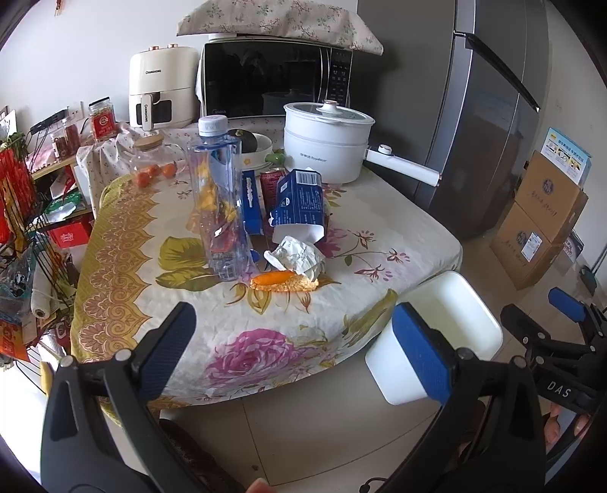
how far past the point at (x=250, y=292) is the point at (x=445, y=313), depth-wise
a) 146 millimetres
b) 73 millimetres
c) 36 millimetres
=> a) 146 millimetres
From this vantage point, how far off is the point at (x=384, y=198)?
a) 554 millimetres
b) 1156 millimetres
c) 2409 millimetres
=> a) 554 millimetres
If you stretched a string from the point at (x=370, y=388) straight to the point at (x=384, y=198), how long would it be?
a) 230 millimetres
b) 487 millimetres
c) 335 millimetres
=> b) 487 millimetres
